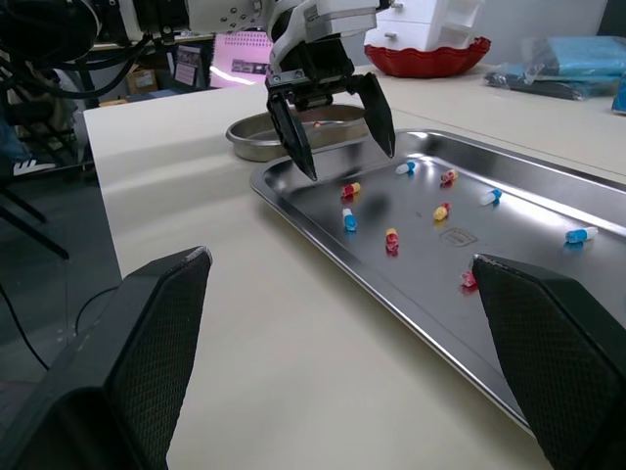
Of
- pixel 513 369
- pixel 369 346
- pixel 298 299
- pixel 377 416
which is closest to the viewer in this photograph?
pixel 513 369

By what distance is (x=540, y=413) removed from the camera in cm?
7.3

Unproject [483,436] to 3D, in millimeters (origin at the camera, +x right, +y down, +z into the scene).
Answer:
(66, 77, 147)

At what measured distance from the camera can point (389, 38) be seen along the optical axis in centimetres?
79.4

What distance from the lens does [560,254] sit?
0.810ft

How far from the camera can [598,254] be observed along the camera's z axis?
245 millimetres

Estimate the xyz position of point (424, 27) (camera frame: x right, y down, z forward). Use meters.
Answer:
(0.211, -0.394, 0.713)

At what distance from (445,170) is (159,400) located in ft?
1.15

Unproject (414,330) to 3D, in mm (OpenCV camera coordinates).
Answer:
(45, 41, 168)

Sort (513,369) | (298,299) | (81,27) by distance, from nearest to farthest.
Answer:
(513,369) → (298,299) → (81,27)

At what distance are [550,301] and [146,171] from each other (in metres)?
0.42

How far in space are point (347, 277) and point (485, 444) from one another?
0.12 meters

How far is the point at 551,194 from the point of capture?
0.989ft

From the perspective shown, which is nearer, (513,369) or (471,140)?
(513,369)

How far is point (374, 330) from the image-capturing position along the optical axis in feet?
0.65

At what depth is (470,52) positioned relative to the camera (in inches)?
26.42

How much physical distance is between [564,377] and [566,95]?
0.67 metres

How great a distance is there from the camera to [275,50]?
306mm

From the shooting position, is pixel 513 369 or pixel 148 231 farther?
pixel 148 231

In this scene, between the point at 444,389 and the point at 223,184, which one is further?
the point at 223,184

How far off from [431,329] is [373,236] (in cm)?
12.0

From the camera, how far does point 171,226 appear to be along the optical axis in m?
0.31

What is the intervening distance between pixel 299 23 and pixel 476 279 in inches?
9.49
